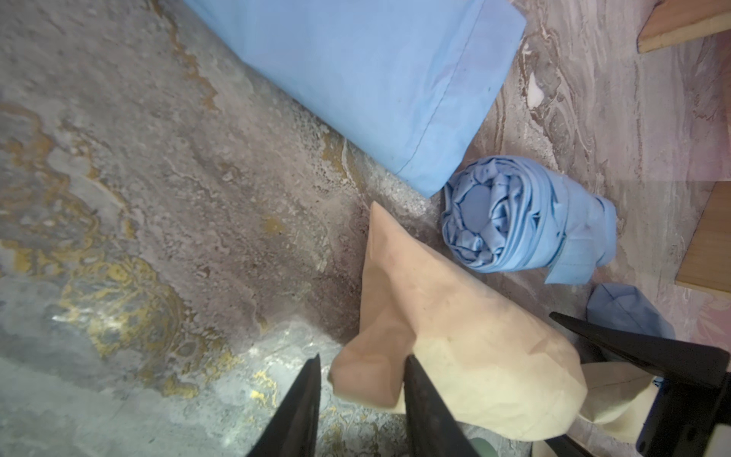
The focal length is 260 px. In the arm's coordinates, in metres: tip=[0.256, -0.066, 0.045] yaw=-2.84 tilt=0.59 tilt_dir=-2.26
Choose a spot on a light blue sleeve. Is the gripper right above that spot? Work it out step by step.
Light blue sleeve: pixel (397, 70)
Going straight down, the gripper lands at: (363, 369)
Gap right in the image: about 0.024 m
Gap up in the image: about 0.106 m
Image right, in the arm's axes = (cos(yaw), sin(yaw)) = (cos(-2.84), sin(-2.84)) = (-0.955, -0.297)
Image up, in the arm's axes = (-sin(yaw), cos(yaw)) = (0.297, -0.955)
Move = gap right * image right + gap up * image up = 0.024 * (-0.955, -0.297) + 0.106 * (0.297, -0.955) = (0.009, -0.108) m
Target = tip + move = (0.256, -0.066) + (0.009, -0.108) = (0.265, -0.174) m
Length of the move = sqrt(0.009^2 + (-0.108)^2) = 0.108 m
Lined up (within 0.02 m)? 0.108 >= 0.02, so no
